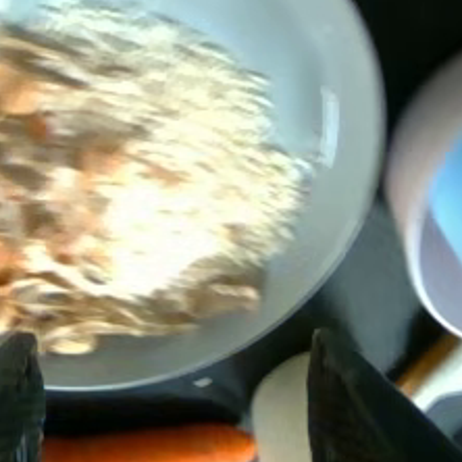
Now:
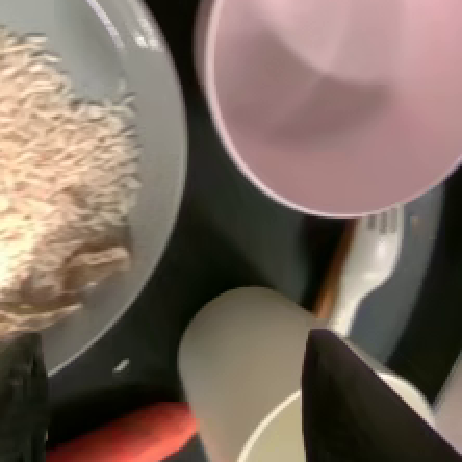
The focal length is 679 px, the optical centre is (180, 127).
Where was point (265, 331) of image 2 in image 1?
hidden
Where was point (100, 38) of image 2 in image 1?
[316, 96]
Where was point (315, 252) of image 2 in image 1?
[414, 342]
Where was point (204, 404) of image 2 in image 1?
[280, 459]
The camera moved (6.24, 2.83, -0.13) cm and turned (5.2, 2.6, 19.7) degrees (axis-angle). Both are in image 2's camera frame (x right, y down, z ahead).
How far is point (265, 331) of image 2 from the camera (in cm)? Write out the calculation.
In image 1: hidden, so can't triangulate
Estimated depth ≈ 25.5 cm
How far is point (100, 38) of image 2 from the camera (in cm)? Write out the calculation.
In image 1: (316, 96)
Lens distortion: small
Without the rotation = (316, 96) rotated by (-5.2, -2.6, -19.7) degrees = (277, 118)
Shift in x = 277 − 100 = 177 px
Pixels from centre = 277 − 180 = 97 px
Depth = (focal length × move right − pixels from centre × move ahead) ÷ shift = (679 × 6.24 − 97 × (-0.13)) ÷ 177 = (4236.96 − (-12.61)) ÷ 177 = 4249.57 ÷ 177 = 24.0 cm
